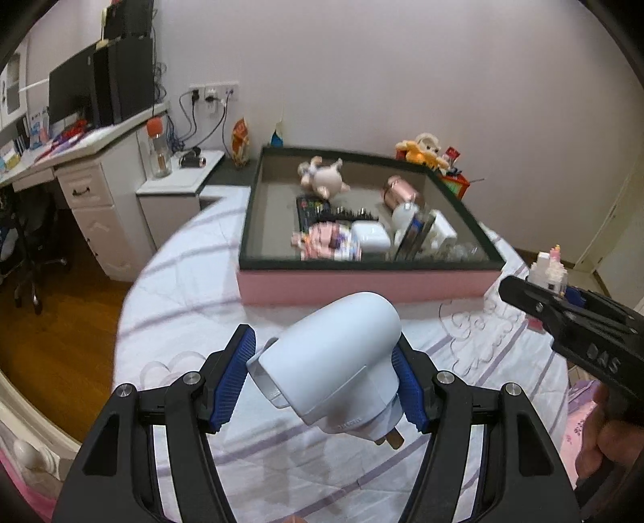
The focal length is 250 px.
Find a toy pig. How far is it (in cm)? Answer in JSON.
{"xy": [324, 179], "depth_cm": 30.3}
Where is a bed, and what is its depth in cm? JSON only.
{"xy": [181, 282], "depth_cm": 21.9}
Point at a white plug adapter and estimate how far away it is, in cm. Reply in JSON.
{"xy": [334, 358], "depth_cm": 7.5}
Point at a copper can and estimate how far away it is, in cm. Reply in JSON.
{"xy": [401, 195], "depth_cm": 31.6}
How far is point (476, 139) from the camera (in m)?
0.991
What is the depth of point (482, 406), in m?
0.059
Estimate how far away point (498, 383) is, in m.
0.179
